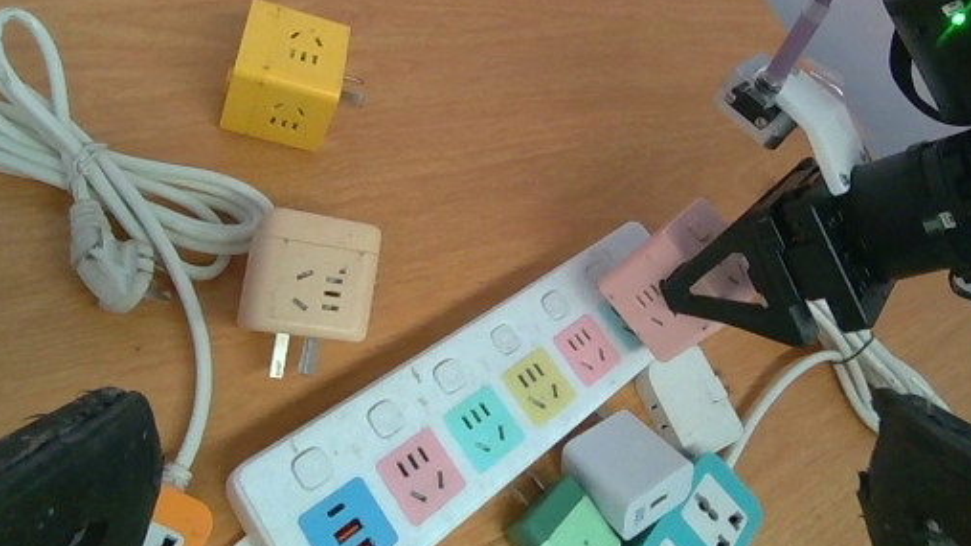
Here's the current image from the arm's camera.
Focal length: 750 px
With the camera looking straight north, which compass direction, east or west, leads from the white adapter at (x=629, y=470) toward the white power strip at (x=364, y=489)? West.
Suppose the white power strip slid a tiny bit left within the picture. Would its on-screen distance from the white adapter grow? Yes.
